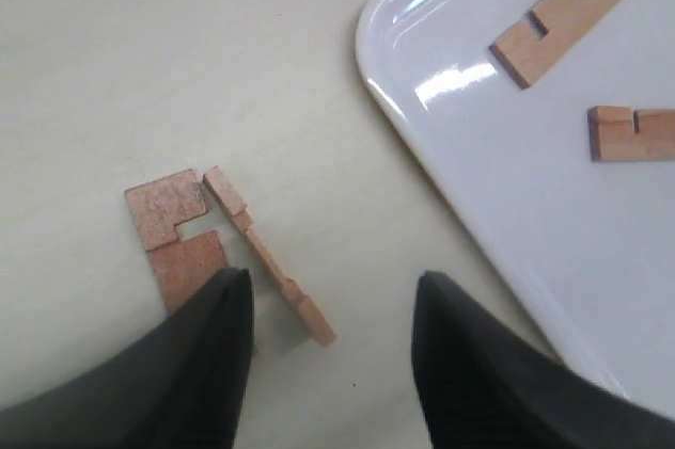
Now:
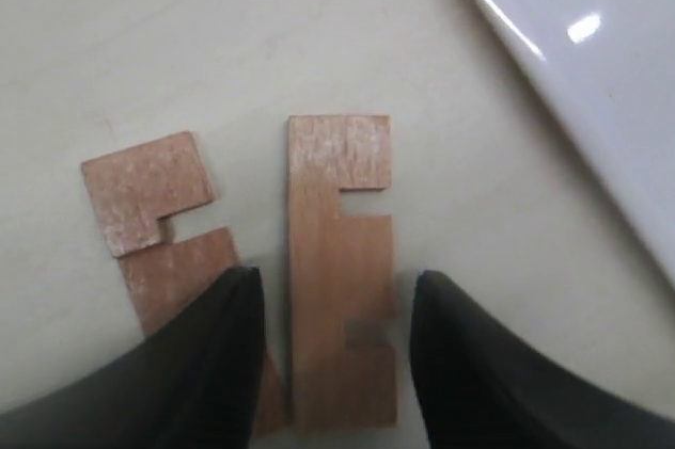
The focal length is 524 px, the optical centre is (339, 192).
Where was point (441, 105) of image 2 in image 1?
[350, 148]
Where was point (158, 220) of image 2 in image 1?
[174, 226]
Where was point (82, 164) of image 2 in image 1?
[125, 191]
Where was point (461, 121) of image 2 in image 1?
[363, 158]
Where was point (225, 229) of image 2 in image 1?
[215, 231]
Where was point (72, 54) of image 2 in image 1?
[113, 121]
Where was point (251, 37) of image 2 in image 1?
[229, 108]
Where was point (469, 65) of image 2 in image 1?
[366, 124]
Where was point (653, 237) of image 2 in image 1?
[477, 225]
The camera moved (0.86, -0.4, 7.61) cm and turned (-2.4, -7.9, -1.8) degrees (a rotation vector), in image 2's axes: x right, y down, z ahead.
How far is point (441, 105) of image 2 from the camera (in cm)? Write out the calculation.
Match in image 1: (350, 148)
Lens distortion: small
Without the rotation = (350, 148) rotated by (2.4, 7.9, 1.8) degrees = (425, 127)
Parallax in y = 127 − 105 = 22 px
Pixels from centre = 127 − 192 = -65 px
Depth = (focal length × move down − pixels from centre × move ahead) / parallax = (524 × (-0.4) − (-65) × 7.61) / 22 = (-209.6 − (-494.65)) / 22 = 285.05 / 22 = 13.0 cm
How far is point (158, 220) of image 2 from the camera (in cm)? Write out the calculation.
Match in image 1: (174, 226)
Lens distortion: small
Without the rotation = (174, 226) rotated by (2.4, 7.9, 1.8) degrees = (250, 199)
Parallax in x = 250 − 158 = 92 px
Pixels from centre = 250 − 339 = -89 px
Depth = (focal length × move right − pixels from centre × move ahead) / parallax = (524 × 0.86 − (-89) × 7.61) / 92 = (450.64 − (-677.29)) / 92 = 1127.93 / 92 = 12.3 cm
